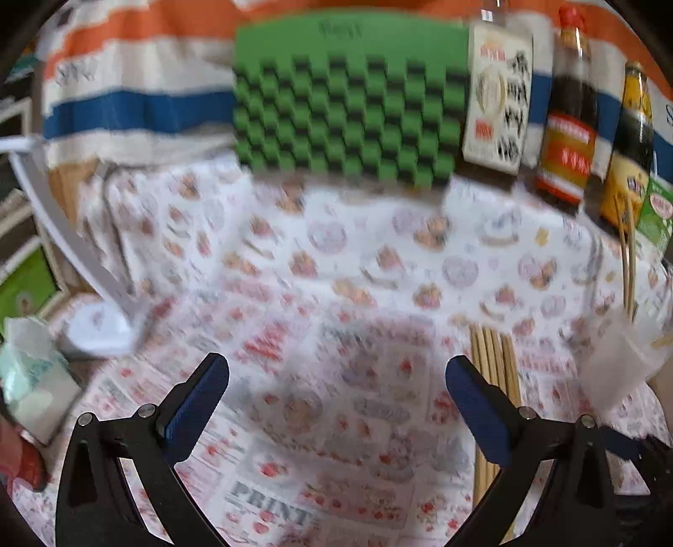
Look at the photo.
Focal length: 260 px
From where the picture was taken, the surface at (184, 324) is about 0.251 metres away.
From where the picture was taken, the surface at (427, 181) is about 0.170 metres away.
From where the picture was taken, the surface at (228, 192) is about 0.236 metres away.
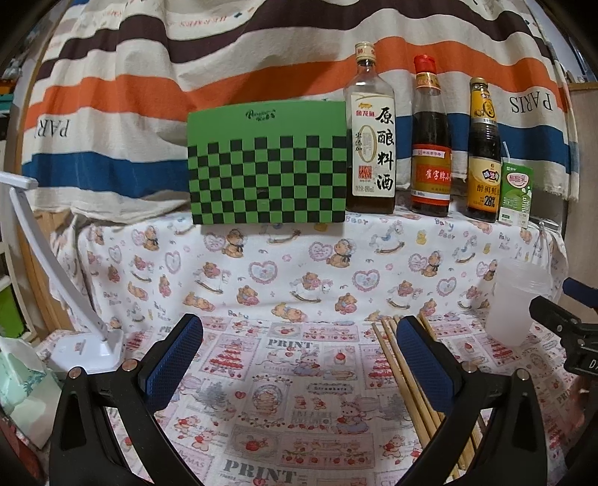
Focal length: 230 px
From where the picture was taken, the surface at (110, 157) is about 0.247 metres away.
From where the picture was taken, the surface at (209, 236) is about 0.272 metres away.
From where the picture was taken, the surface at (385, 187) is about 0.276 metres away.
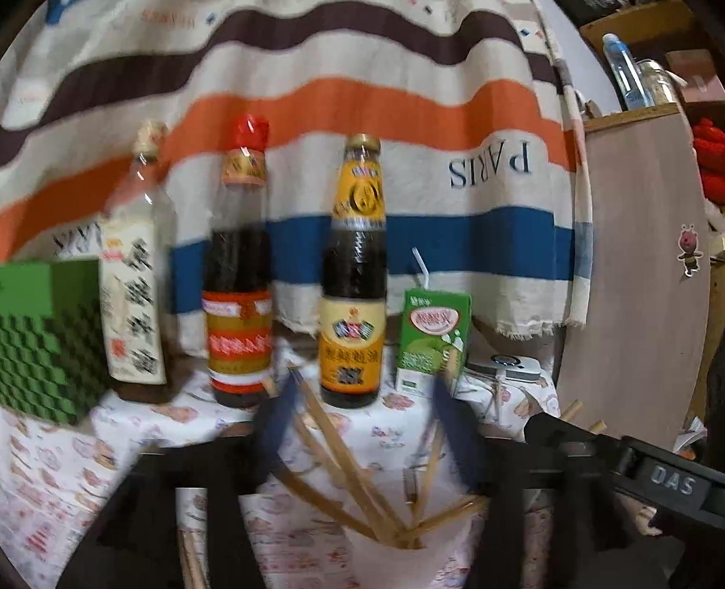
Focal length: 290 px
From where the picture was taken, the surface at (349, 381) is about 0.244 metres away.
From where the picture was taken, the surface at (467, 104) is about 0.274 metres away.
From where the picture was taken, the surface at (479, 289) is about 0.291 metres away.
